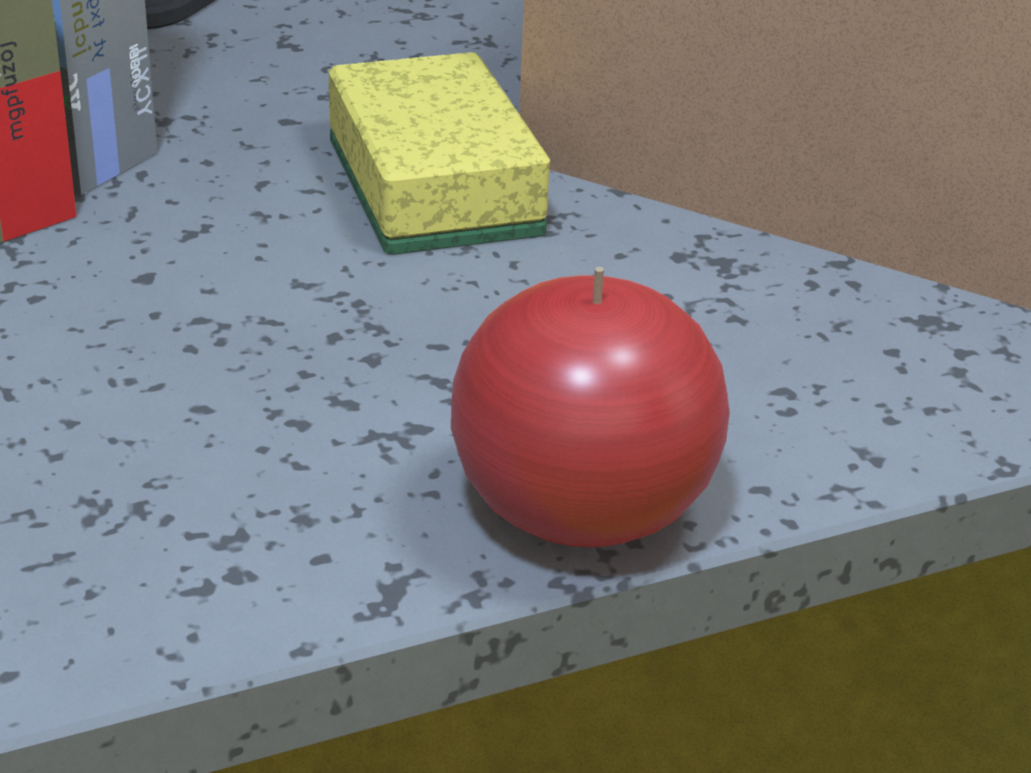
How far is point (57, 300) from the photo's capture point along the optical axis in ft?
2.05

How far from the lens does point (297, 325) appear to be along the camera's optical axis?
2.027ft

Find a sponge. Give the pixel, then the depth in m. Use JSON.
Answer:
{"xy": [436, 153], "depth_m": 0.654}

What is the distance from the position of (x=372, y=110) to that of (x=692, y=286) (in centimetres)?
13.5

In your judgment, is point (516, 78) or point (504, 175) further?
point (516, 78)

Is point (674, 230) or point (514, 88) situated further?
point (514, 88)

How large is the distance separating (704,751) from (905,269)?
0.86m

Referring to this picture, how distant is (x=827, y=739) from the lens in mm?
1471

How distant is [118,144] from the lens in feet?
2.27

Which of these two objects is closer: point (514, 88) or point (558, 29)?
point (558, 29)

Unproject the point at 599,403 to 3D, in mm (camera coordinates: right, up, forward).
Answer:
(22, -4, 483)

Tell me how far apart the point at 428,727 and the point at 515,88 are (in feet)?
2.63

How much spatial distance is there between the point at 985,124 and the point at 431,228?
7.56 inches

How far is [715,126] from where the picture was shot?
0.67 m

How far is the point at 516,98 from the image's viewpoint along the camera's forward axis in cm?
76.5

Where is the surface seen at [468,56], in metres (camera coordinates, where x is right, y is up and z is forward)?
(-0.018, 0.128, 0.721)

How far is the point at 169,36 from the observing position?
2.634ft

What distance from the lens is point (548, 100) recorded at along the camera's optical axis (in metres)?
0.70
